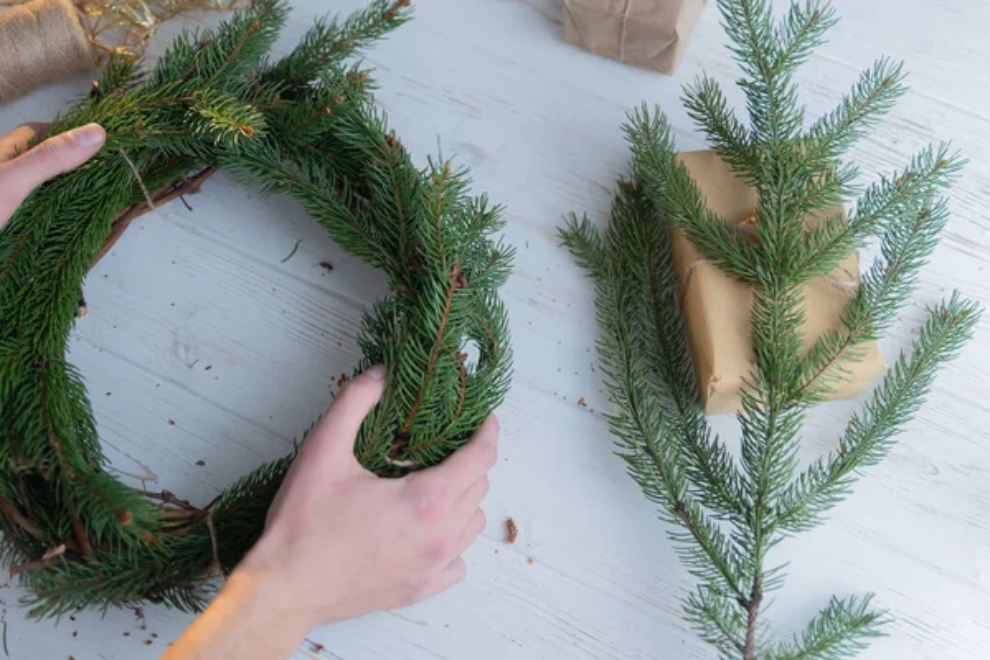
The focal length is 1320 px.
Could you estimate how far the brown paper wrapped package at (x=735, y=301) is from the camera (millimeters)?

809 mm.

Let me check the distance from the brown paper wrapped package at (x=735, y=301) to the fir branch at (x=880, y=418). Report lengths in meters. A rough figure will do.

0.11 m.

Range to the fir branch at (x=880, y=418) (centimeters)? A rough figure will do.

79 cm.

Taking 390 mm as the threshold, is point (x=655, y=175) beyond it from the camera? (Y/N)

Y.

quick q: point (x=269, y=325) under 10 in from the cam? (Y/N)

N.

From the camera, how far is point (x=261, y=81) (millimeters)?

837 mm.

